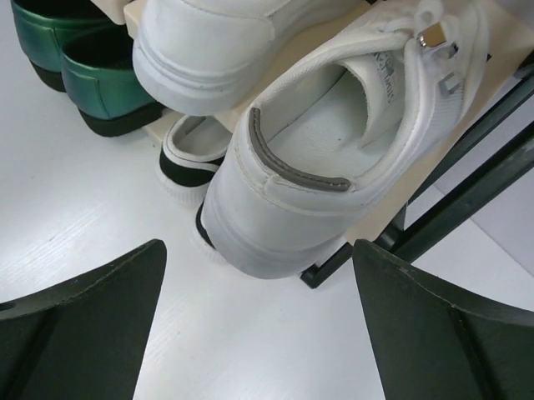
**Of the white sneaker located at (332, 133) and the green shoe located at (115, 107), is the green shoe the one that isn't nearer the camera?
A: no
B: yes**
B

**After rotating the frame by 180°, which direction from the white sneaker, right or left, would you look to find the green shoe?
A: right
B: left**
A

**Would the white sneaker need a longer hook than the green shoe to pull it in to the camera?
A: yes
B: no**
B

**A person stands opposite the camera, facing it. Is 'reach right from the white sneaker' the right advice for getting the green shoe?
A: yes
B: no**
A

